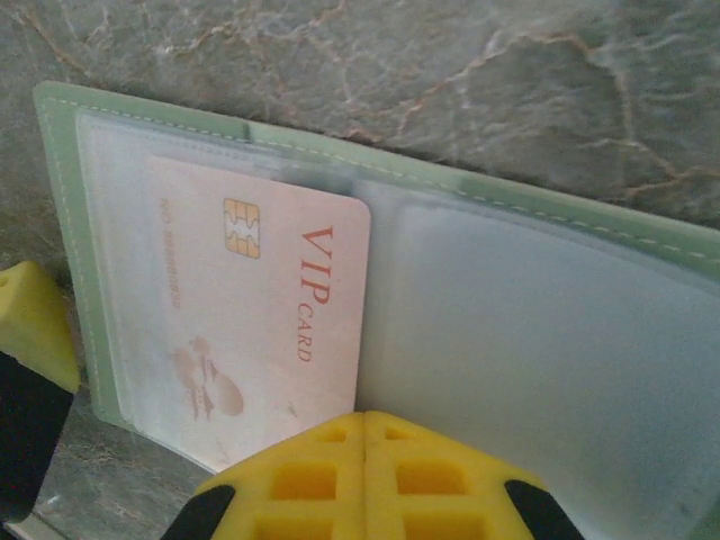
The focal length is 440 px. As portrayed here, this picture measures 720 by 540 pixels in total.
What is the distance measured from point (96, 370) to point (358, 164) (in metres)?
0.123

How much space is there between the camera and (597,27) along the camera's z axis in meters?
0.060

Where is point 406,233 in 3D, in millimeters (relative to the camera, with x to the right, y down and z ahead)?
(8, -6, 82)

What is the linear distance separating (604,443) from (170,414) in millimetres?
122

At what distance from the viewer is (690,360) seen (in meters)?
0.069

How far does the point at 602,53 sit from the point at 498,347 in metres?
0.050

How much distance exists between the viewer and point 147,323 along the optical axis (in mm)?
126

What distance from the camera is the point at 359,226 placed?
86mm

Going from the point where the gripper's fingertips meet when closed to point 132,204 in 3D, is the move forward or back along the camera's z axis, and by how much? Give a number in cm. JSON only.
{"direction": "forward", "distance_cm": 1.9}

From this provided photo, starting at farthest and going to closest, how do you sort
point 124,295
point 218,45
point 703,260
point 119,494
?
point 119,494
point 124,295
point 218,45
point 703,260

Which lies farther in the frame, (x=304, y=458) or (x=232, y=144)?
(x=232, y=144)

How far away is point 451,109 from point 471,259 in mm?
26

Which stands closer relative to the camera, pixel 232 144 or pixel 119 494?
pixel 232 144

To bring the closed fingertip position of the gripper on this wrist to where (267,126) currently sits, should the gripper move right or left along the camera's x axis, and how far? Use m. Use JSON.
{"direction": "left", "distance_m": 0.020}

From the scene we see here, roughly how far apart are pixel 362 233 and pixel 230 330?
0.048m

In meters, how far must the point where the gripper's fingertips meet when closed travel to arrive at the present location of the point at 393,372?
0.014

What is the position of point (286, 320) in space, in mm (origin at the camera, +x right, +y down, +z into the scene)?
(-18, 12, 102)

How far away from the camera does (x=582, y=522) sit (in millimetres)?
88

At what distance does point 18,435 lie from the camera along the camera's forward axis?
0.116 metres

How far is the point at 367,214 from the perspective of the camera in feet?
0.276

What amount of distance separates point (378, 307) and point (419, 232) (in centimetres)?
1.9

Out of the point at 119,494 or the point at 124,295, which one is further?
the point at 119,494

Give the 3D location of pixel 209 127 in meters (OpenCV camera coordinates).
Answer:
(-0.033, -0.030, 0.094)

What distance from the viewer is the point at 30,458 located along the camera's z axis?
119 millimetres

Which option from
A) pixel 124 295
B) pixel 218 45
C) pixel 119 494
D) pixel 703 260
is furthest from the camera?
pixel 119 494

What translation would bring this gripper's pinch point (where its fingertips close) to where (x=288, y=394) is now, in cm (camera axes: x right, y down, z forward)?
(-2.0, -0.3, 1.7)

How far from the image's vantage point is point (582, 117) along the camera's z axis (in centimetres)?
6.5
